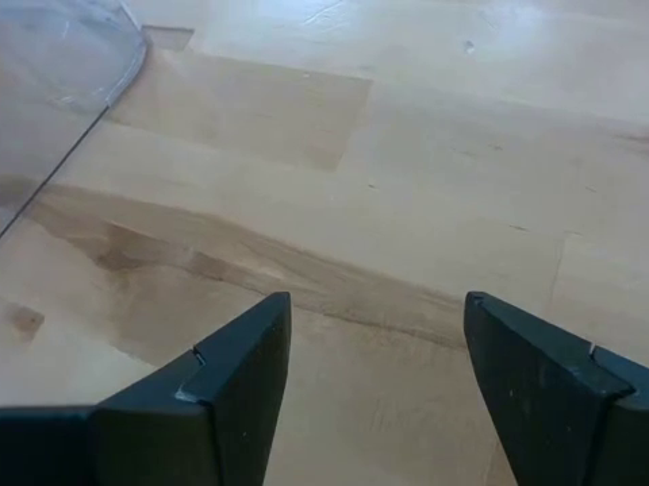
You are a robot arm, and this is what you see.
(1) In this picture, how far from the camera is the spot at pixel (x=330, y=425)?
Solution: 13.7 cm
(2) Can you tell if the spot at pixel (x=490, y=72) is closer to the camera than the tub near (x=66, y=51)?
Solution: yes
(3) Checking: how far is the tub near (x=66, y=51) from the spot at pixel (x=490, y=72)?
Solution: 21.0 cm
